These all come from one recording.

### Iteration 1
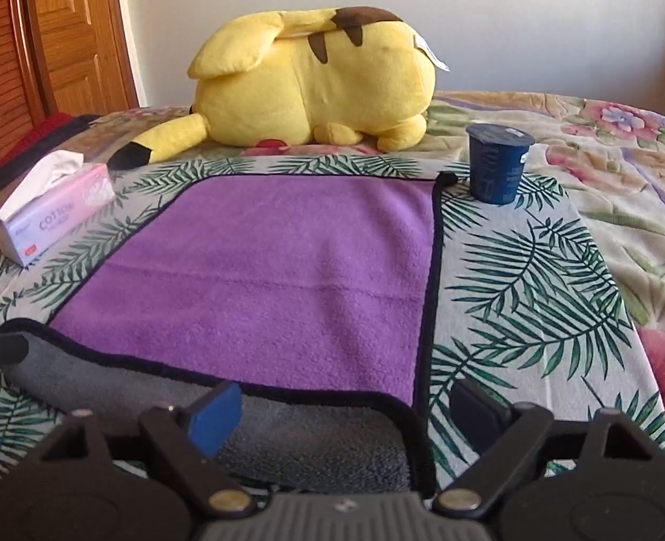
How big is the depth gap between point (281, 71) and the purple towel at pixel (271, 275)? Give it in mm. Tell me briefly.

247 mm behind.

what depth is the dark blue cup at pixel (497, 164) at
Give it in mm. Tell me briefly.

Roughly 330 mm.

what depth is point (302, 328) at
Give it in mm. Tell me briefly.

Somewhere near 235 mm.

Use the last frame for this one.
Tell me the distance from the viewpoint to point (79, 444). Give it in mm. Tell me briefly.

Estimated at 72 mm.

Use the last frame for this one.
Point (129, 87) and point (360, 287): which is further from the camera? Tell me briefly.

Point (129, 87), it's more distant.


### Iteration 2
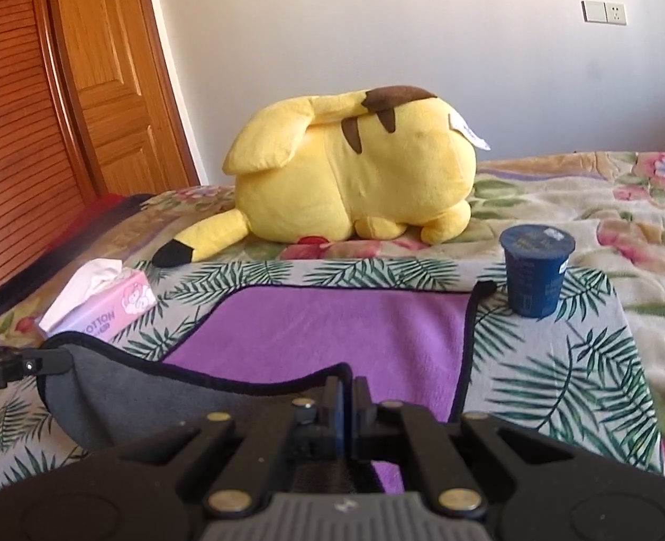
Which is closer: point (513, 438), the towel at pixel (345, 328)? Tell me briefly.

Point (513, 438) is closer to the camera.

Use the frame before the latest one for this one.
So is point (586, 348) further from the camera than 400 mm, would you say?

No.


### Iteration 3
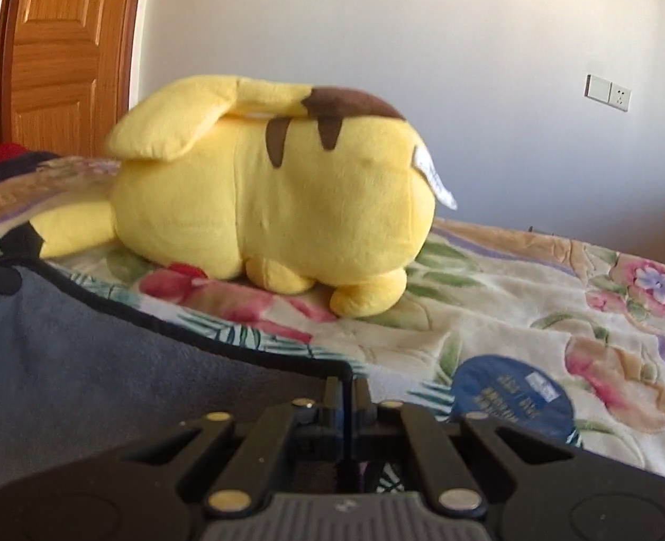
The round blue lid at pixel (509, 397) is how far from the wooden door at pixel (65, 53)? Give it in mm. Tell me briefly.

Around 1710 mm, point to point.


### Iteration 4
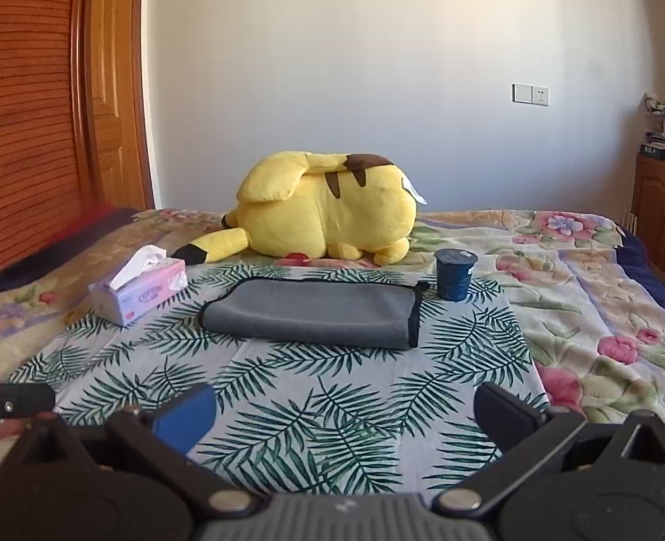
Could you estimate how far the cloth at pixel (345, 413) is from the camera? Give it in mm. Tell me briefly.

Roughly 367 mm.

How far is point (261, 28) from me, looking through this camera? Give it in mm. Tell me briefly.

It's about 1592 mm away.

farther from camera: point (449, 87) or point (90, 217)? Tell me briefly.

Point (449, 87) is the more distant one.

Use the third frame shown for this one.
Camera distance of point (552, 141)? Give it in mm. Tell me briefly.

It's roughly 1125 mm from the lens.

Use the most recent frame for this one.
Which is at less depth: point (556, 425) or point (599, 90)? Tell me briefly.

Point (556, 425) is closest.

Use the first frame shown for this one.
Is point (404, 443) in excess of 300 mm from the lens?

No.

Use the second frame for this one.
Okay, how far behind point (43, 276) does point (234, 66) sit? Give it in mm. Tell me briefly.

About 933 mm.

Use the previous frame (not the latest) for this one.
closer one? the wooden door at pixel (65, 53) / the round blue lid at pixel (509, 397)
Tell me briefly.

Should be the round blue lid.

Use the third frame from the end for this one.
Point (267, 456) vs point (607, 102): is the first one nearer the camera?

Yes.

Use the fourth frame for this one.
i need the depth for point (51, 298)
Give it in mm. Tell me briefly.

Point (51, 298) sits about 627 mm away.

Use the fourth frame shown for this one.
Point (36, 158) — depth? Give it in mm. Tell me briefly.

Somewhere near 766 mm.

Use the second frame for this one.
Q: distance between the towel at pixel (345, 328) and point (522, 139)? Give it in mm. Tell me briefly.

The distance is about 1309 mm.

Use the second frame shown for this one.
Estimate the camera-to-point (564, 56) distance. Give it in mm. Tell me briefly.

Somewhere near 1076 mm.

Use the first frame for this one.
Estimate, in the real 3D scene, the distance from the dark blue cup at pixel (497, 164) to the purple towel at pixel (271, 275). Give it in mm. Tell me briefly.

The distance is about 225 mm.

